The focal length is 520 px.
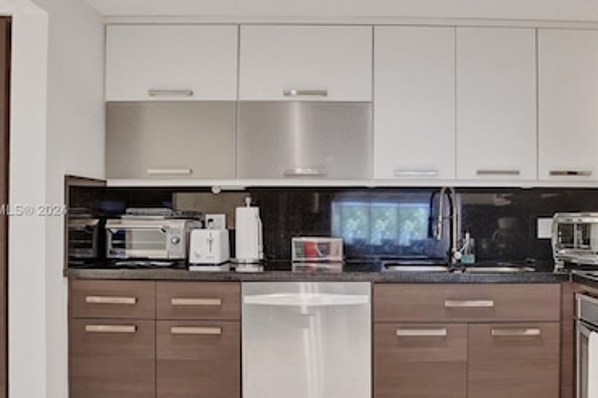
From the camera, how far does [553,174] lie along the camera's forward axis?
107 inches

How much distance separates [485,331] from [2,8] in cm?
272

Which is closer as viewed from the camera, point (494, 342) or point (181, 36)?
point (494, 342)

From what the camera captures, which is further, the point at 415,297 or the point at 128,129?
the point at 128,129

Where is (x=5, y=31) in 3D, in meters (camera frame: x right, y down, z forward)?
(-1.32, -0.77, 2.66)

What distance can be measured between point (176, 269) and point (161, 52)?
121 cm

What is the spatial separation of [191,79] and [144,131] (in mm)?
384

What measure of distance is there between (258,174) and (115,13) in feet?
3.82

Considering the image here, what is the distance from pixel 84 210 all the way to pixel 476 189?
2194mm

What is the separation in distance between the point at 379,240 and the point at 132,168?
1457 mm

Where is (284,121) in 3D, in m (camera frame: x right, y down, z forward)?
(-0.07, -0.42, 2.92)

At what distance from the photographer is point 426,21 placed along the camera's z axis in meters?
2.81

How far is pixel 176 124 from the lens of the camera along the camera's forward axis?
3018mm

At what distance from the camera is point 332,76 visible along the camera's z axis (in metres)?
2.88

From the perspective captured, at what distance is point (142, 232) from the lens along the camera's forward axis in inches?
118

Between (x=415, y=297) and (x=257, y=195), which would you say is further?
(x=257, y=195)

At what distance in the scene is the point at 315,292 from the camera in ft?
8.38

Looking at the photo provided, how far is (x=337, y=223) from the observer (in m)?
3.19

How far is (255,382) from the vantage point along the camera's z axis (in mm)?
2585

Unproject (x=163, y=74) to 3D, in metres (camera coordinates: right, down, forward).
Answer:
(-0.72, -0.68, 3.03)

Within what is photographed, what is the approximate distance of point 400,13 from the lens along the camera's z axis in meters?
2.77
